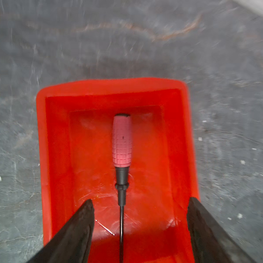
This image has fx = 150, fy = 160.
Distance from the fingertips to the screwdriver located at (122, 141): 0.08m.
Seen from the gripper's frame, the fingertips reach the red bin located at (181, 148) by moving 0.04m to the right, 0.00m up and 0.06m forward.
